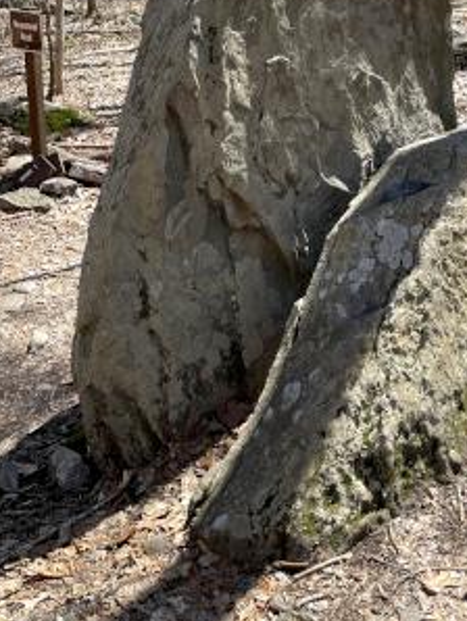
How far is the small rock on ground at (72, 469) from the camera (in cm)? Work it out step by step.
Endpoints: (65, 446), (65, 493)
True span ≈ 22.3 cm
Apparent span = 493 − 446 = 47 px
Focal length ≈ 850 px
Depth = focal length × true span / apparent span = 850 × 22.3 / 47 = 403.3 cm
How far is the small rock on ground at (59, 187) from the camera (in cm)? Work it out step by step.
Endpoints: (39, 189), (78, 185)
True span ≈ 37.4 cm
Apparent span = √((78 − 39)² + (189 − 185)²) = 39 px
Depth = focal length × true span / apparent span = 850 × 37.4 / 39 = 815.1 cm
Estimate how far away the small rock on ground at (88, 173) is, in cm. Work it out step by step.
Endpoints: (66, 169), (105, 177)
True span ≈ 39.9 cm
Apparent span = √((105 − 66)² + (177 − 169)²) = 40 px
Depth = focal length × true span / apparent span = 850 × 39.9 / 40 = 847.9 cm
